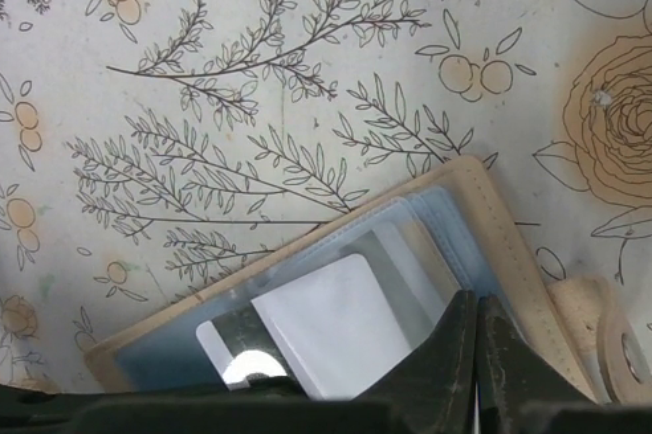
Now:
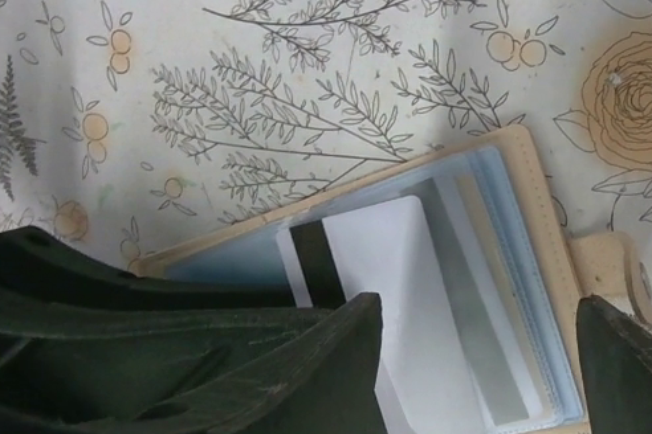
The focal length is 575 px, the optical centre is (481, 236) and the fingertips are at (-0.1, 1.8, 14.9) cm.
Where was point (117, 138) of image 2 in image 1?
[46, 223]
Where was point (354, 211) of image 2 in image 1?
[298, 278]
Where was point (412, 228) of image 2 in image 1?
[361, 292]
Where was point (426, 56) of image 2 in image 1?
[368, 95]
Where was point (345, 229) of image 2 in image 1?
[285, 300]
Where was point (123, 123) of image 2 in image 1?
[50, 206]
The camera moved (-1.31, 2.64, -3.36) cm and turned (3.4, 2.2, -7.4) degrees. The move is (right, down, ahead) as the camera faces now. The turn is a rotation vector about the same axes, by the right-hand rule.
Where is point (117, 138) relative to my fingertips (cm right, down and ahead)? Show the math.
Same point in image 1: (46, 223)
Lens distortion: small
With the camera's turn undone = (46, 223) rotated by (-3.4, -2.2, 7.4) degrees = (15, 198)
Shift in x = 15 - 117 = -102 px
Pixels from centre = 15 - 481 = -466 px
Depth = (focal length * move right - pixels from centre * move ahead) / shift = (575 * (-1.31) - (-466) * (-3.36)) / (-102) = (-753.25 - 1565.76) / (-102) = -2319.01 / (-102) = 22.7 cm
Right of the camera = (x - centre x) * depth / focal length = (117 - 481) * 22.7 / 575 = -14.4 cm
Down from the camera = (y - centre y) * depth / focal length = (138 - 236) * 22.7 / 575 = -3.9 cm
Offset = (right, down, depth) - fingertips = (-14.4, -3.9, 22.7) - (-0.1, 1.8, 14.9) = (-14.3, -5.7, 7.8) cm
Would closing now pinch that exact spot? no
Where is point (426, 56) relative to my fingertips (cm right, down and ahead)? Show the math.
Same point in image 1: (368, 95)
Lens distortion: small
With the camera's turn undone = (368, 95) rotated by (-3.4, -2.2, 7.4) degrees = (363, 115)
Shift in x = 363 - 426 = -63 px
Pixels from centre = 363 - 481 = -118 px
Depth = (focal length * move right - pixels from centre * move ahead) / shift = (575 * (-1.31) - (-118) * (-3.36)) / (-63) = (-753.25 - 396.48) / (-63) = -1149.73 / (-63) = 18.2 cm
Right of the camera = (x - centre x) * depth / focal length = (426 - 481) * 18.2 / 575 = -1.7 cm
Down from the camera = (y - centre y) * depth / focal length = (56 - 236) * 18.2 / 575 = -5.7 cm
Offset = (right, down, depth) - fingertips = (-1.7, -5.7, 18.2) - (-0.1, 1.8, 14.9) = (-1.6, -7.5, 3.3) cm
Would closing now pinch that exact spot? no
